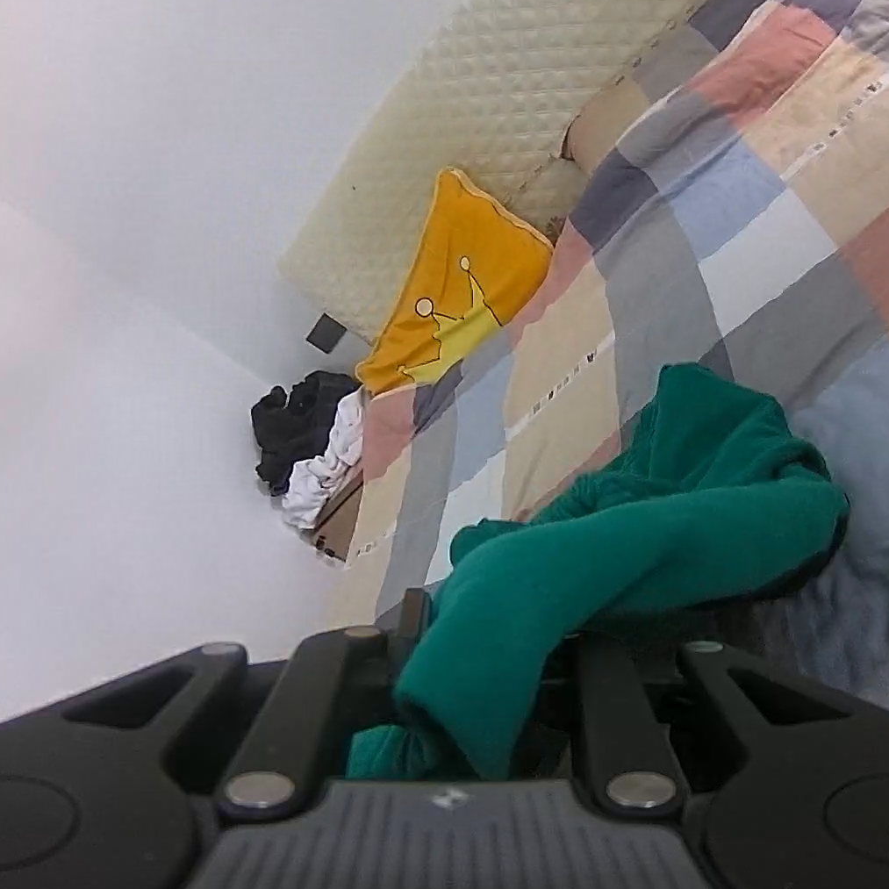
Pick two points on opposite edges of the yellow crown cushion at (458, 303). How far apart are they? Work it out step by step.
Actual size ≈ 43.8 cm
Endpoints: (425, 383), (500, 205)
Size in pixels = √((500 − 425)² + (383 − 205)²) = 193 px
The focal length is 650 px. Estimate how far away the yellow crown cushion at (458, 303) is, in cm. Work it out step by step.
Depth = focal length × actual size ÷ size in pixels = 650 × 43.8 ÷ 193 = 147.5 cm
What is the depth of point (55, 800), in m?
0.05
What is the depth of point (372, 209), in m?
1.53
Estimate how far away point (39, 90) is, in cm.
141.7
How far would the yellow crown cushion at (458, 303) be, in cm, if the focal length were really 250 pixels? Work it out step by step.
Depth = focal length × actual size ÷ size in pixels = 250 × 43.8 ÷ 193 = 56.7 cm
